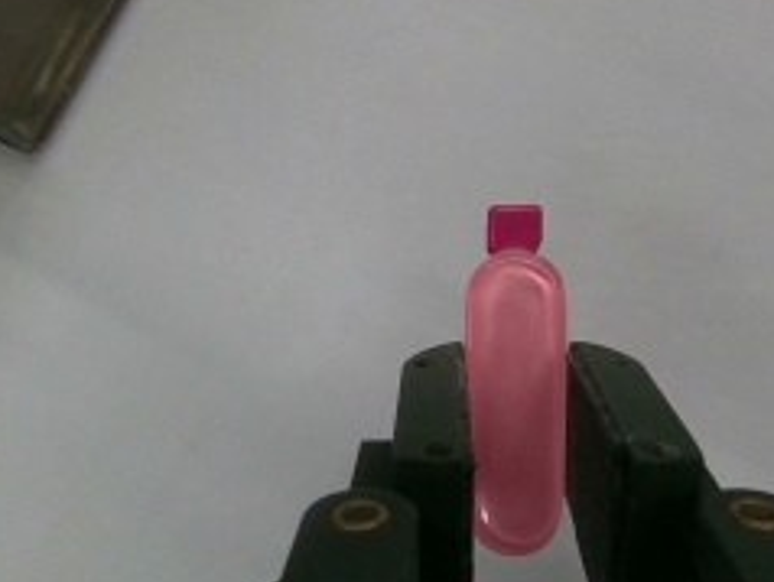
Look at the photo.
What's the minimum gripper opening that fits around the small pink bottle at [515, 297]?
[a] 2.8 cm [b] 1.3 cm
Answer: [b] 1.3 cm
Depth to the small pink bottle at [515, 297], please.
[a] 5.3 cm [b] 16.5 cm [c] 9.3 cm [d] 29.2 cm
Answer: [c] 9.3 cm
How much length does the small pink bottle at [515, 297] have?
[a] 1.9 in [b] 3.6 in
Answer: [a] 1.9 in
